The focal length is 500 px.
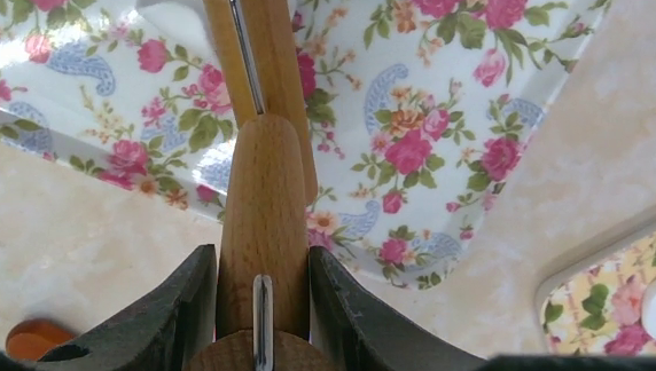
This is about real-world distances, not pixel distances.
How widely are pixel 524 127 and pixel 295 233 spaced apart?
0.197 meters

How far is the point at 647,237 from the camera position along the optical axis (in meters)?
0.338

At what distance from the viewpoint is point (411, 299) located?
0.322m

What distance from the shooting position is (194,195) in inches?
10.19

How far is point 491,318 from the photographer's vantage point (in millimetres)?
343

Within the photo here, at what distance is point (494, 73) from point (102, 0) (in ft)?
0.680

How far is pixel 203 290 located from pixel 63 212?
7.26 inches

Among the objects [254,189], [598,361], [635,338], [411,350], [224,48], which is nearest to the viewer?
[598,361]

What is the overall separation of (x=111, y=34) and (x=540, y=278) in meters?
0.299

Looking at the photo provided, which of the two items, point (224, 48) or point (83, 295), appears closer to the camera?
point (224, 48)

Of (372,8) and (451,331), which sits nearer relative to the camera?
(372,8)

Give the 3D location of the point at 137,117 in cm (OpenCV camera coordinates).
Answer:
(-9.8, -3.5, 24.4)

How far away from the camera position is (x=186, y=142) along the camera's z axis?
0.255 meters

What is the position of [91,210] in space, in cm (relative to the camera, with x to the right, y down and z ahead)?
(-12.8, 1.3, 25.6)

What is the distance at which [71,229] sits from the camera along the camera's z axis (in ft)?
0.842

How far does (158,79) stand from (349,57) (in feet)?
0.322

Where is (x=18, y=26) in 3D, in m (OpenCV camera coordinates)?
(-0.145, -0.075, 0.218)

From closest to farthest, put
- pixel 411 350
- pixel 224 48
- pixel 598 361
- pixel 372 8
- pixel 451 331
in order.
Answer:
pixel 598 361 < pixel 411 350 < pixel 224 48 < pixel 372 8 < pixel 451 331

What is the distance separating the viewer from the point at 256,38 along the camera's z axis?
0.162 meters

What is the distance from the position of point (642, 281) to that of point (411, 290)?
0.162 metres

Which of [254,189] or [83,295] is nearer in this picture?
[254,189]

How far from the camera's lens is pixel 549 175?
316 mm

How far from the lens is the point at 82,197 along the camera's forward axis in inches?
9.95
